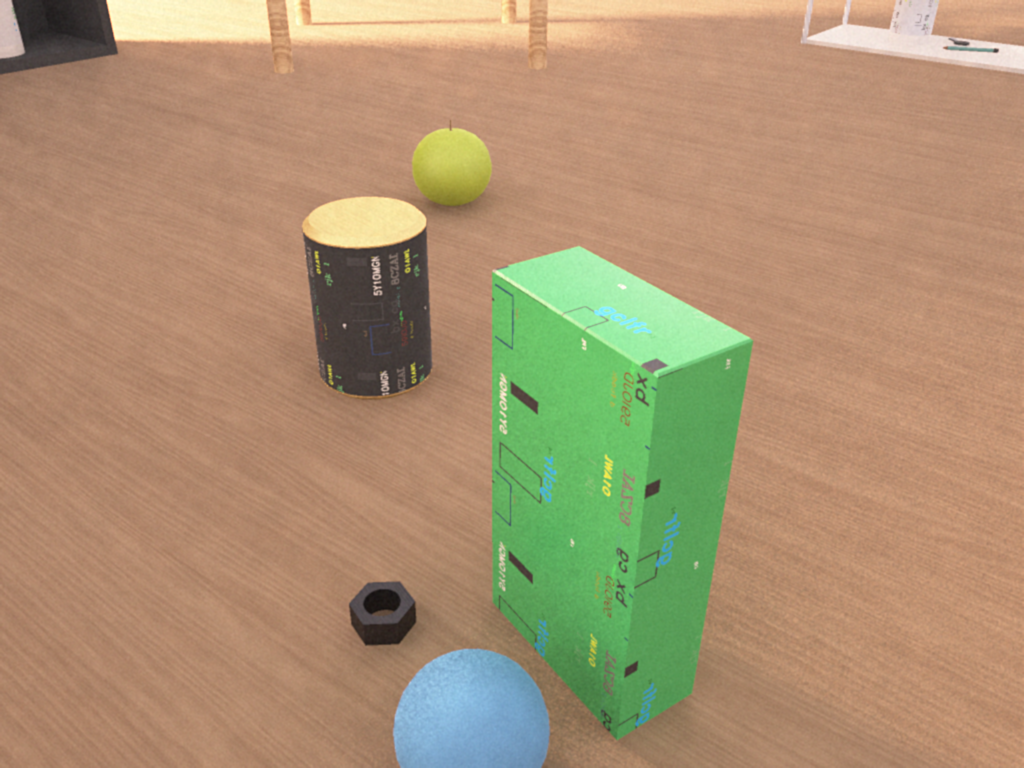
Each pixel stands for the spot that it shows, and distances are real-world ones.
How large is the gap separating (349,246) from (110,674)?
251mm

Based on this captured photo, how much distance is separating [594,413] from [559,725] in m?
0.143

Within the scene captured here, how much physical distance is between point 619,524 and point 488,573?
5.67 inches

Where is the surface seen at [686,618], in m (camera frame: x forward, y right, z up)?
(0.343, 0.067, -0.090)

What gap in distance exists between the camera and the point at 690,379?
27.6 cm

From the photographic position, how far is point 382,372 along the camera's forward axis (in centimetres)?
55.3

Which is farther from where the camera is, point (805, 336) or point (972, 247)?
point (972, 247)

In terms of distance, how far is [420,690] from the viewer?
12.38 inches

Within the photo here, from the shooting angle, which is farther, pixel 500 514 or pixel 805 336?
pixel 805 336

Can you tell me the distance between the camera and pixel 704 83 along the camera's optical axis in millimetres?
1293

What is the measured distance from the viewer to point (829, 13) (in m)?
1.810

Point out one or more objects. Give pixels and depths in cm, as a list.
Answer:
- nut [387,624]: 39.0 cm

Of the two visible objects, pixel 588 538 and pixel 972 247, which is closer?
pixel 588 538

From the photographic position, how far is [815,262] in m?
0.756

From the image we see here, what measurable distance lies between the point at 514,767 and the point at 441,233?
56.9 centimetres

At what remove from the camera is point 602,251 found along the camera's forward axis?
2.531 feet

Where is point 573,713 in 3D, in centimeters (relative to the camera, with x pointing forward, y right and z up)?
(36.7, 2.5, -13.5)

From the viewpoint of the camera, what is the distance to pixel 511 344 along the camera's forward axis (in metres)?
0.333
